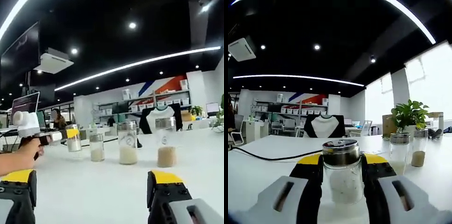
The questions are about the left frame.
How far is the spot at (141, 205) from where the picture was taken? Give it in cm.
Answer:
15.3 centimeters
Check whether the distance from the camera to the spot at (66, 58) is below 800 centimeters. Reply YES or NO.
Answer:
YES
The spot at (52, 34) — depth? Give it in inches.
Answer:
99.3 inches
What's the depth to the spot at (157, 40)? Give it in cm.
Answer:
314.6 centimeters
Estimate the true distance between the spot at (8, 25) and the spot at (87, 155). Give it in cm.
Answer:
231.2 centimeters
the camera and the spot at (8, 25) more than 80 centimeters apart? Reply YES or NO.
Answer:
YES
